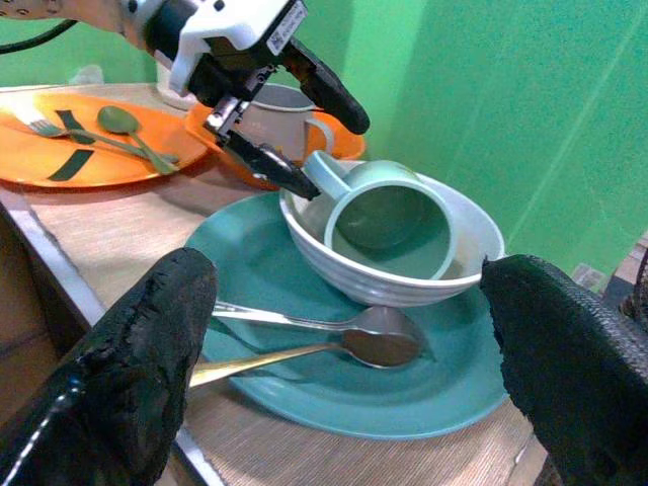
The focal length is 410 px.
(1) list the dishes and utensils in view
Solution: plates, bowls, mugs, spoons, fork
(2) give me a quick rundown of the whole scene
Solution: A tabletop holds dishes and cutlery in front of a green backdrop, with a teal plate carrying a white bowl, a pale green mug and two spoons. Orange dishware and another mug sit behind it. A white and black robot gripper reaches in from the top, and dark gripper fingers show at the lower edges.
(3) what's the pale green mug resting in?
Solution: the white bowl
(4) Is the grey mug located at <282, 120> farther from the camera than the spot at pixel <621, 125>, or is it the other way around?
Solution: That's the grey mug located at <282, 120>.
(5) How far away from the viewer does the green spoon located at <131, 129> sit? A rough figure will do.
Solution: 0.47 m.
